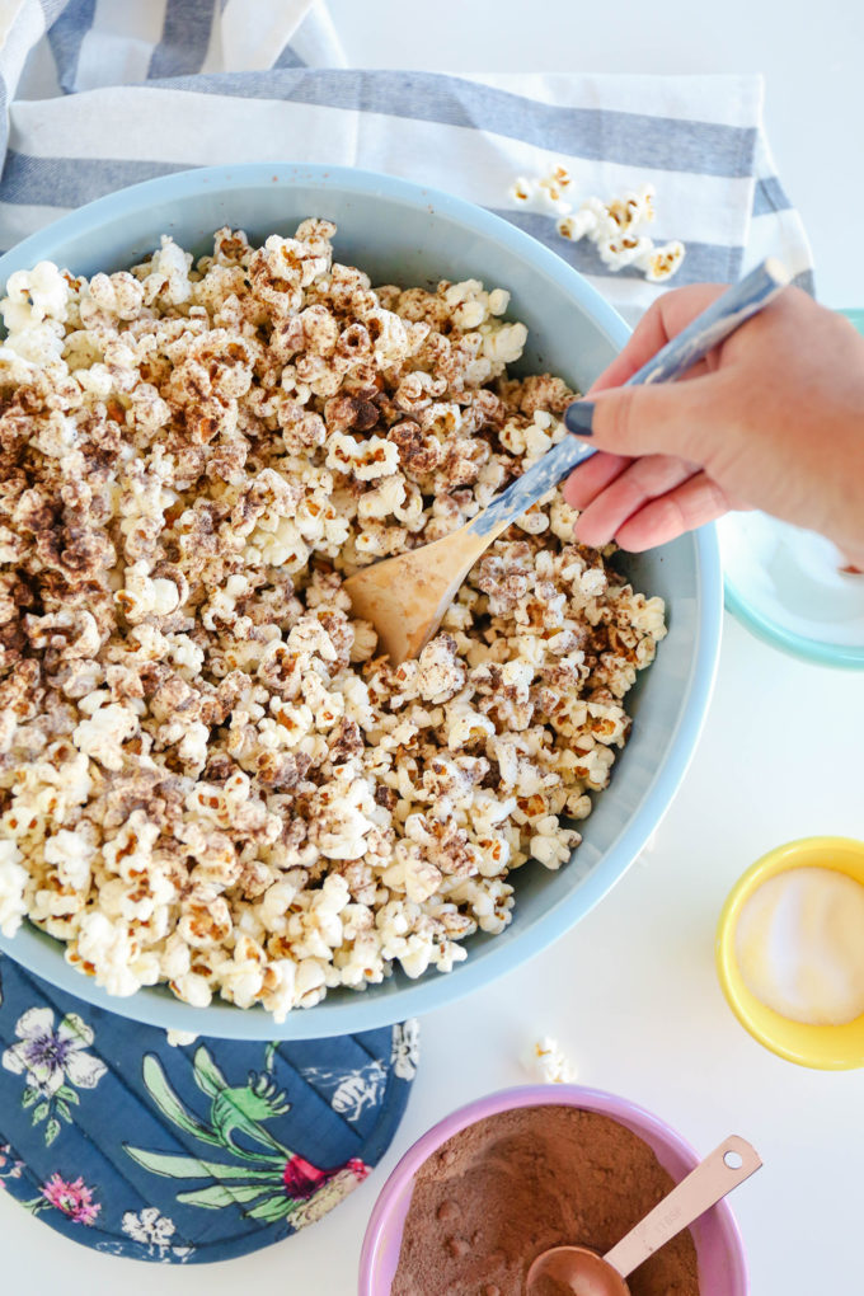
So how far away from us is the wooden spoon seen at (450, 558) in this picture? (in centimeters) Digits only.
62.4
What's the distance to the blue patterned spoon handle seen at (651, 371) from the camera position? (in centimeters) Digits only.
53.3
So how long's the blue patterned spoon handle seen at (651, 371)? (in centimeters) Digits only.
13.9
